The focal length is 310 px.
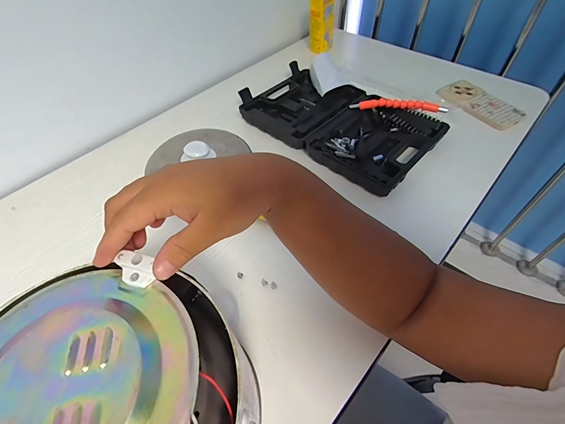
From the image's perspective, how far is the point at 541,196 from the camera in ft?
3.250

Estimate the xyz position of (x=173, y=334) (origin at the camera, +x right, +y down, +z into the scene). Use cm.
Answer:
(-7.0, 7.9, 19.7)

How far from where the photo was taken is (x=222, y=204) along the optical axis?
203mm

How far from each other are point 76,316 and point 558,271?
1423mm

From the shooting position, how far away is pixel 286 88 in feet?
2.266

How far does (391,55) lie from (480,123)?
0.411 m

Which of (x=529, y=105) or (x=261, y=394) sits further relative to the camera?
(x=529, y=105)

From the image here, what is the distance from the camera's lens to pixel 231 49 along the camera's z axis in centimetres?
115.6

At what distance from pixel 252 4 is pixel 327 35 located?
0.428 m

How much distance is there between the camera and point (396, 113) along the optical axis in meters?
0.568

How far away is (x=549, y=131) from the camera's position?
80.4cm

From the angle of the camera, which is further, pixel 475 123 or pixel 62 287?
pixel 475 123

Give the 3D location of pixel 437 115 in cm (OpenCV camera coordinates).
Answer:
(28.4, -17.6, 56.1)

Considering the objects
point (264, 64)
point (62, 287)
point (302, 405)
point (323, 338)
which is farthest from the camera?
point (264, 64)

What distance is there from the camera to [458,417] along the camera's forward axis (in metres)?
0.241

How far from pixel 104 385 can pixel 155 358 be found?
0.030 metres

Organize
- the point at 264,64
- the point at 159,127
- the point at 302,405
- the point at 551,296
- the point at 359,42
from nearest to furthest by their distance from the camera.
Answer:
the point at 302,405 < the point at 159,127 < the point at 264,64 < the point at 359,42 < the point at 551,296

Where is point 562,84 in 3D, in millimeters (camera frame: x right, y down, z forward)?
(629, -285, 689)

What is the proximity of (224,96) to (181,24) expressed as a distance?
0.632 metres

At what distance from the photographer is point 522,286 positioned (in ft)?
3.607

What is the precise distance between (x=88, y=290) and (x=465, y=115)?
68.6cm

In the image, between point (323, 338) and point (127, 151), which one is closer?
point (323, 338)

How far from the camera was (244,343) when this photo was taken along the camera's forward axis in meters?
0.354
